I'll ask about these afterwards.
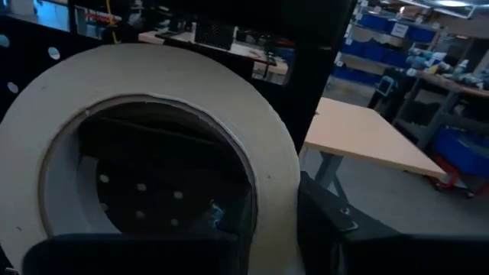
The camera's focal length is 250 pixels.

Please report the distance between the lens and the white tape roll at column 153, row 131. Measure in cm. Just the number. 9.9
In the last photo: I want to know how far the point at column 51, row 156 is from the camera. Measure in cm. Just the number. 9.3
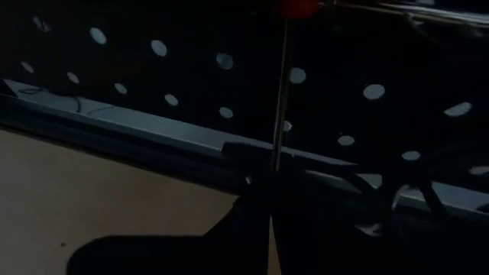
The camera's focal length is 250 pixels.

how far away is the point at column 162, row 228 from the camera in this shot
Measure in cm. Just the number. 15.5
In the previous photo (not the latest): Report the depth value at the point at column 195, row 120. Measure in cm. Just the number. 9.7
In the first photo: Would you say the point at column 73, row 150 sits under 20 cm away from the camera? Yep.
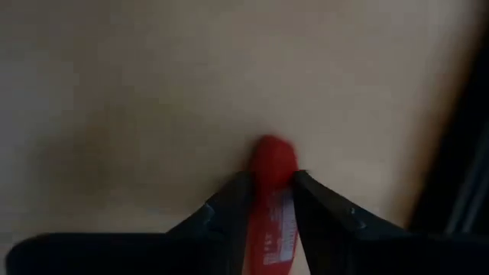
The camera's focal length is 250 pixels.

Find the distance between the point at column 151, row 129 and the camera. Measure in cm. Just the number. 9.7
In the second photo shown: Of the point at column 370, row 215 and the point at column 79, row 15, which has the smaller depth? point at column 79, row 15
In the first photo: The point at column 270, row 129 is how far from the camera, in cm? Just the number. 9.4
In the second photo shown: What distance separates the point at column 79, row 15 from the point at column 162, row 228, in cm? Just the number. 12.3
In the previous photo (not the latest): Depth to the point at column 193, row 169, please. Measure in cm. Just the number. 17.0
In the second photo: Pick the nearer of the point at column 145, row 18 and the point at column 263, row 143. point at column 145, row 18
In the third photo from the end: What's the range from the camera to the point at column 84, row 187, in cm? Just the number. 11.3
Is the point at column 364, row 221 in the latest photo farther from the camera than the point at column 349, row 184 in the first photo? Nope.
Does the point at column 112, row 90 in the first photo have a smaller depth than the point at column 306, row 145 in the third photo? Yep.
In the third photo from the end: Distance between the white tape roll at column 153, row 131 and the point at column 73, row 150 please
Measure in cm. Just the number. 3.6
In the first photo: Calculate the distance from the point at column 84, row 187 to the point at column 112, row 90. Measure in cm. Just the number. 5.3
